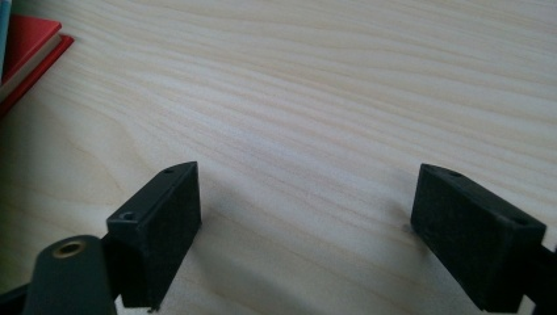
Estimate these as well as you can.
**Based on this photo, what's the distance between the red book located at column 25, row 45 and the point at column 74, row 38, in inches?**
0.9

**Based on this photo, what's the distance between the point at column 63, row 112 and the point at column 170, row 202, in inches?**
3.7

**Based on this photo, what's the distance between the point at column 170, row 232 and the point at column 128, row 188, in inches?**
1.9

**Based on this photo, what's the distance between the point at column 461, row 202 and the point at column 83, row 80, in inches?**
6.3

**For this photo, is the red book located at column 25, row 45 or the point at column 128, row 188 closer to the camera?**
point at column 128, row 188

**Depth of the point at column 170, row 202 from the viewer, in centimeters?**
7.0

